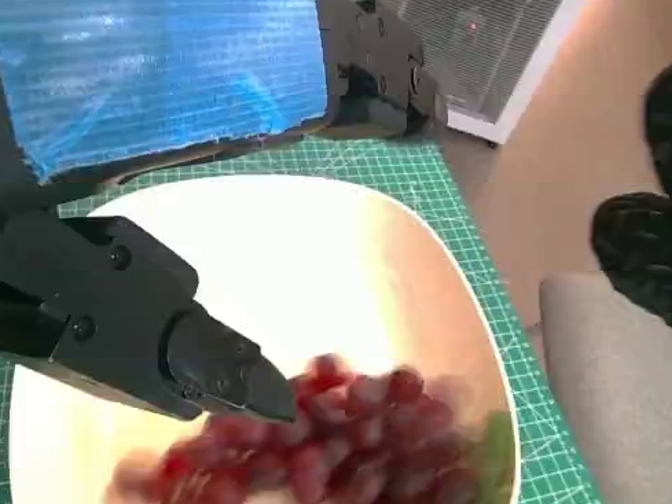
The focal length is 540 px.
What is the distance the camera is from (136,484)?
251 millimetres

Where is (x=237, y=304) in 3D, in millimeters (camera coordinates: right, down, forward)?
(-61, 32, 336)

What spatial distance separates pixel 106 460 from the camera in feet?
0.851

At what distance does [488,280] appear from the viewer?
1.291 ft

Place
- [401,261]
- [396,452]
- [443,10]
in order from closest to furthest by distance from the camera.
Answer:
1. [396,452]
2. [401,261]
3. [443,10]

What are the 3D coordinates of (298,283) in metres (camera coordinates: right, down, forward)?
(-0.024, 0.020, 0.353)

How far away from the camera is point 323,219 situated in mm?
352

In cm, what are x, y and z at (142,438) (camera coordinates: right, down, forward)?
(-9.8, 9.5, 27.5)

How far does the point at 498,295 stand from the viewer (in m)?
0.385

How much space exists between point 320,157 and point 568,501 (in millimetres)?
291

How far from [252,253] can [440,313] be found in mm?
125

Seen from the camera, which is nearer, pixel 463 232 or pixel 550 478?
pixel 550 478

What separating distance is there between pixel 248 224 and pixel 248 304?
0.051 m

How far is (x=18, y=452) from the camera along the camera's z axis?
215 millimetres

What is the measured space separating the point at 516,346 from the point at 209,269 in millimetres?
206

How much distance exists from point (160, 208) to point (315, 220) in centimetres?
9.8

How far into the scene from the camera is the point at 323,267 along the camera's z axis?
1.177 feet

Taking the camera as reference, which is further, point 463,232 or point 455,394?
point 463,232

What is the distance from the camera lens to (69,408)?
0.250 m

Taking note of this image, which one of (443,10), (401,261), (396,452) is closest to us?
(396,452)

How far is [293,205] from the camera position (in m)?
0.345

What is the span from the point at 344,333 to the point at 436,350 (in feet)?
0.188

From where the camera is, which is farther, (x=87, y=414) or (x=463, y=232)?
(x=463, y=232)
